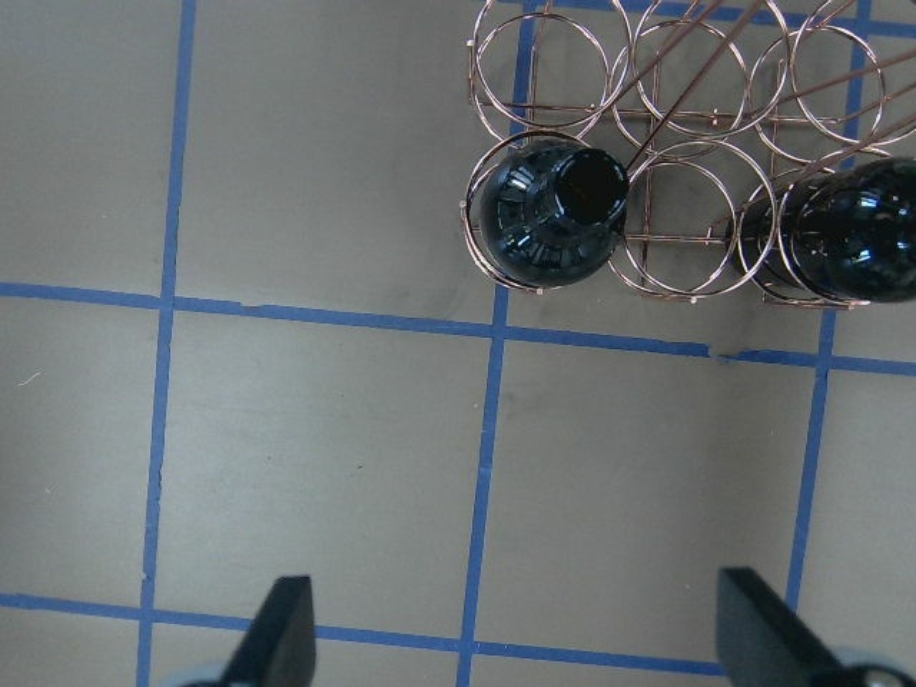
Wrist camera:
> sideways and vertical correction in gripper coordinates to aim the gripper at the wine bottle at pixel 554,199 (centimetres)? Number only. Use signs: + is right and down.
[+2.0, -10.2]
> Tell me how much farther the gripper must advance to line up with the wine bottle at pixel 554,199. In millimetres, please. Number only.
77
